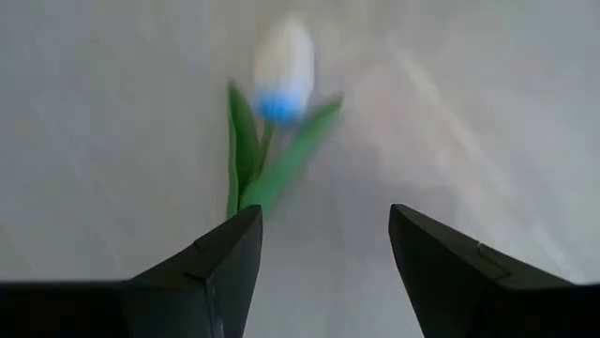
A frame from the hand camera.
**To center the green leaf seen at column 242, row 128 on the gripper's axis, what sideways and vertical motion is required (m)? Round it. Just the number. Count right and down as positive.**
[-0.04, -0.01]

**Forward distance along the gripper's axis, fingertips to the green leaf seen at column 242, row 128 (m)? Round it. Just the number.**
0.08

